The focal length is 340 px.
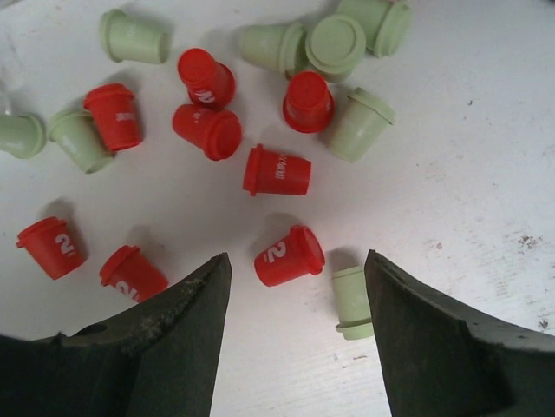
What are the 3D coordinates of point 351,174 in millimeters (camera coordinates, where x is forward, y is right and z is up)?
(244, 53, 26)

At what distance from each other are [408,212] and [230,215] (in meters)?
0.130

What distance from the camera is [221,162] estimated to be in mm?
261

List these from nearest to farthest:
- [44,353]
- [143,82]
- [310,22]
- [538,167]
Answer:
[44,353] → [538,167] → [310,22] → [143,82]

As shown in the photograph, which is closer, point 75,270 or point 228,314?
point 228,314

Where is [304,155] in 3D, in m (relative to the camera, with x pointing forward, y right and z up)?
(0.250, 0.019, 0.040)

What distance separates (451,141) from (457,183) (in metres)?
0.030

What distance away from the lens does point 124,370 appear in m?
0.059

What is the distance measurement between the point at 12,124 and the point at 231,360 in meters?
0.251

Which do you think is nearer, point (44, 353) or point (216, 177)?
point (44, 353)

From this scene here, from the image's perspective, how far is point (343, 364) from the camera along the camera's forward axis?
247 mm

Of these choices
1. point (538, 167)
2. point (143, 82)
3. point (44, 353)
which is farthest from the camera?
point (143, 82)

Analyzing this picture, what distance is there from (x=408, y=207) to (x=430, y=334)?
170 millimetres

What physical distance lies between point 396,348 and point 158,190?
0.723ft

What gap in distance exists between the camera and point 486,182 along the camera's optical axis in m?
0.229

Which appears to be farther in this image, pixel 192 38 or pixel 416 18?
pixel 192 38

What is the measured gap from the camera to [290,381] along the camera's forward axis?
10.03 inches

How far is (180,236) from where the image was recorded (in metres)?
0.268

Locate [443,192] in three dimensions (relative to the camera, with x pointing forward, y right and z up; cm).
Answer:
(23.3, 11.4, 1.2)

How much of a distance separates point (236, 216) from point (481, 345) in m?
0.211

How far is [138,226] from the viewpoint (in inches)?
10.77

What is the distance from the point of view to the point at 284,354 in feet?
0.837

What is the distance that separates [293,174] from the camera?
0.226 meters
